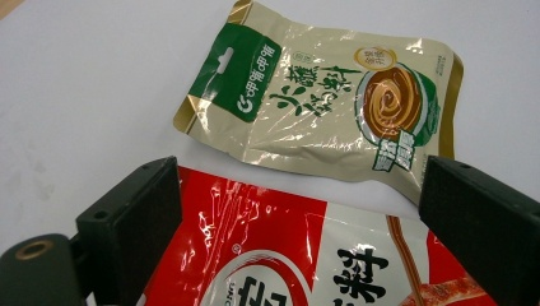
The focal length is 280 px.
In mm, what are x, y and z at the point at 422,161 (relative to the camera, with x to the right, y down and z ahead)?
(92, 5, 166)

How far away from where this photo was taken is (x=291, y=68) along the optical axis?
0.21 metres

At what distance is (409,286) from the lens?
14.4 cm

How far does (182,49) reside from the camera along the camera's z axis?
233 mm

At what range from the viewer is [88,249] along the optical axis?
0.200 feet

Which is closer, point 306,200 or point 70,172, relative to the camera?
point 306,200

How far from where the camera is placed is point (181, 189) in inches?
6.79

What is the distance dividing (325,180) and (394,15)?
0.15 m

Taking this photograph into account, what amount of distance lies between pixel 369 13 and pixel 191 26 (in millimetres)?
151

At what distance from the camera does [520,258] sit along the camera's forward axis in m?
0.06

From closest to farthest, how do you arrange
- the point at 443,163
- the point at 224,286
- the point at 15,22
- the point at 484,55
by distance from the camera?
the point at 443,163 → the point at 224,286 → the point at 484,55 → the point at 15,22

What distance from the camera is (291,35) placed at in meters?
0.23

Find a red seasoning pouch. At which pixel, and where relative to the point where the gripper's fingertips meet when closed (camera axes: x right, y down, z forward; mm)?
[280, 254], offset (-3, 53, 50)

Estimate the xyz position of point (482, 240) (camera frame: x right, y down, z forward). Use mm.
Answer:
(56, 23, 72)

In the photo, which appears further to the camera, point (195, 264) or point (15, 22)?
point (15, 22)

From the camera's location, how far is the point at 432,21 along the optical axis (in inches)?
8.55

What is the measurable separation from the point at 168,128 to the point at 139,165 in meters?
0.03

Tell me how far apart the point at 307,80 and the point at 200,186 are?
107 millimetres
